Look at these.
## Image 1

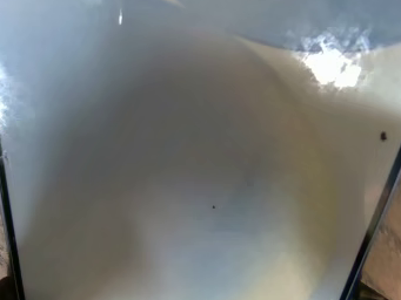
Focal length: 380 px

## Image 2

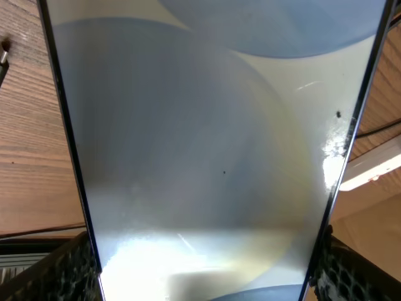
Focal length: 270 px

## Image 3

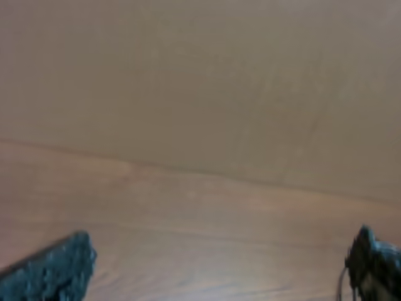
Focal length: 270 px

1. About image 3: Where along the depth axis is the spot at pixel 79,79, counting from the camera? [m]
Looks like 0.522 m.
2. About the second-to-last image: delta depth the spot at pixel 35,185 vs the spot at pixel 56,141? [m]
Around 0.045 m deeper.
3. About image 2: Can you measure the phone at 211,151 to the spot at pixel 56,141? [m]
The distance is about 0.178 m.
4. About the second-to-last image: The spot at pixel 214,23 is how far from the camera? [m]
0.061 m or so.
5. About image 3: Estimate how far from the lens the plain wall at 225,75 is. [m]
The plain wall at 225,75 sits about 0.503 m away.
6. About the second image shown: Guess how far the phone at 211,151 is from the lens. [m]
It's roughly 0.074 m from the lens.
